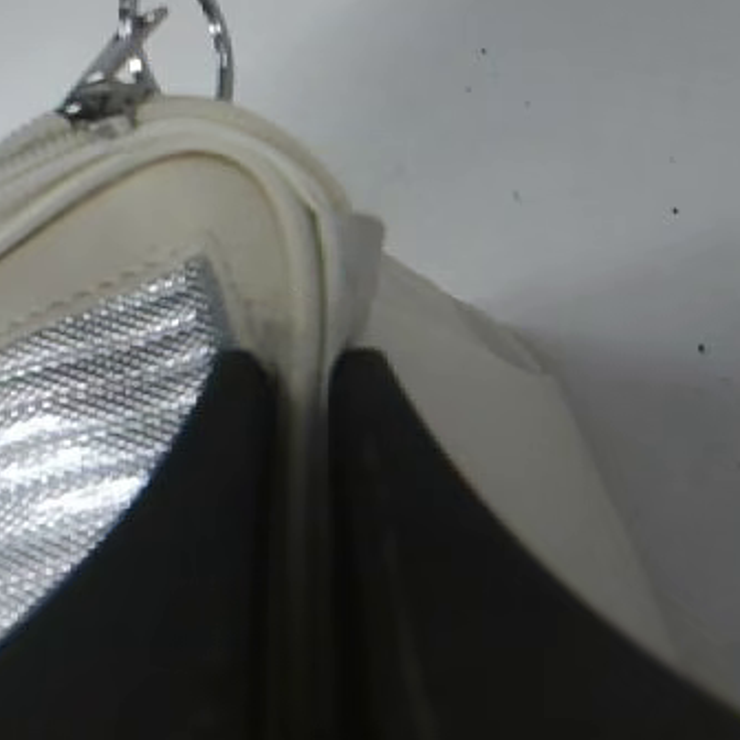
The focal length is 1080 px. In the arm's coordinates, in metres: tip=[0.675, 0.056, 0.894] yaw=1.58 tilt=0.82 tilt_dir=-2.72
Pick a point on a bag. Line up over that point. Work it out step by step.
Bag: at (34, 501)
Where the gripper would land: (549, 505)
Offset right in the image ~ -0.038 m
Offset up in the image ~ -0.005 m
Image right, in the arm's axes = (cos(yaw), sin(yaw)) = (cos(1.58), sin(1.58)) = (-0.009, 1.000)
Image up, in the arm's axes = (-sin(yaw), cos(yaw)) = (-1.000, -0.009)
Move = offset right * image right + offset up * image up = -0.038 * (-0.009, 1.000) + (-0.005) * (-1.000, -0.009) = (0.005, -0.038) m
Goal = tip + move = (0.675, 0.056) + (0.005, -0.038) = (0.680, 0.018) m
Length of the move = sqrt(0.005**2 + (-0.038)**2) = 0.038 m
Lined up before the move (within 0.02 m)? 0.038 >= 0.02, so no
